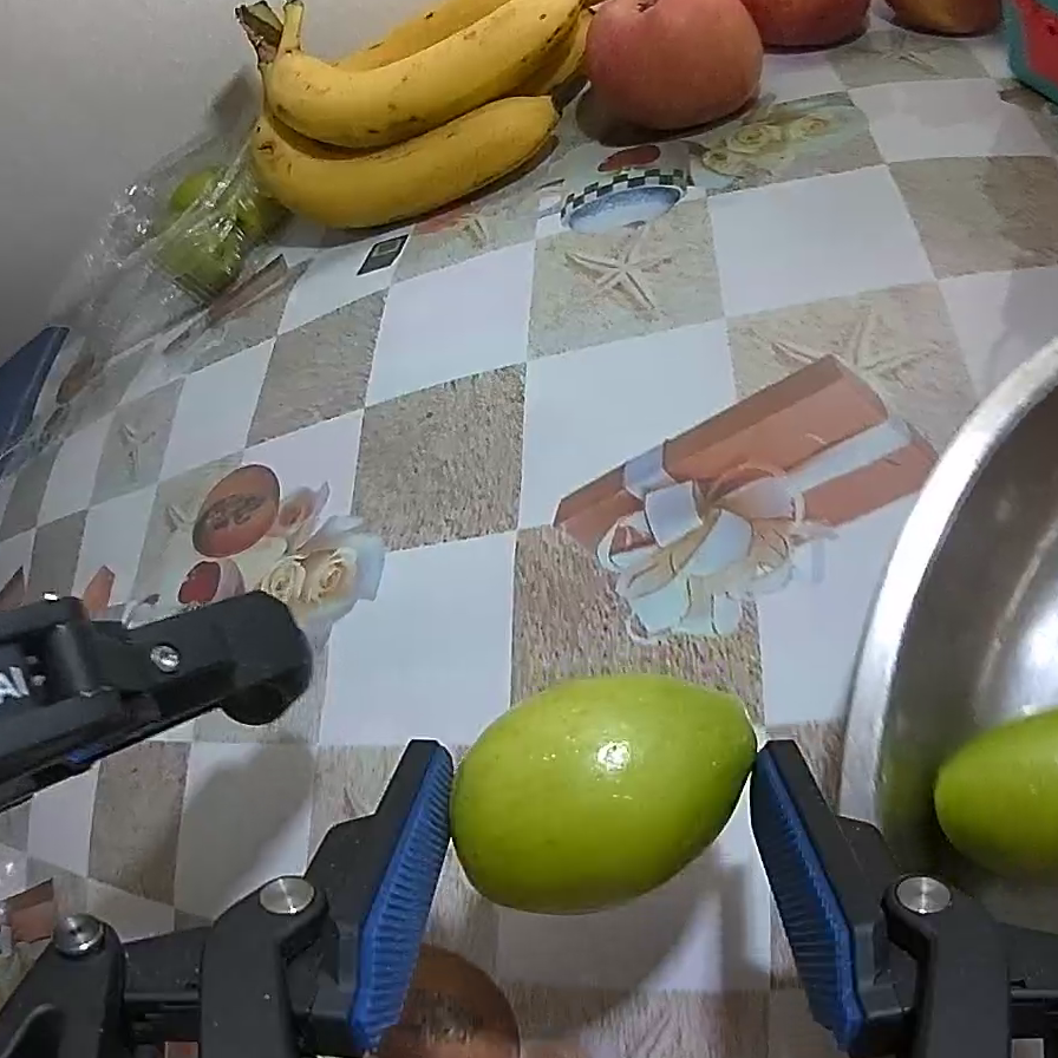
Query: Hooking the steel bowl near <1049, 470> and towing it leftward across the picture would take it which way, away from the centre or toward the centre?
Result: toward the centre
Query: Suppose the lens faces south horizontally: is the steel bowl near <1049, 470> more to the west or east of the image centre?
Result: west
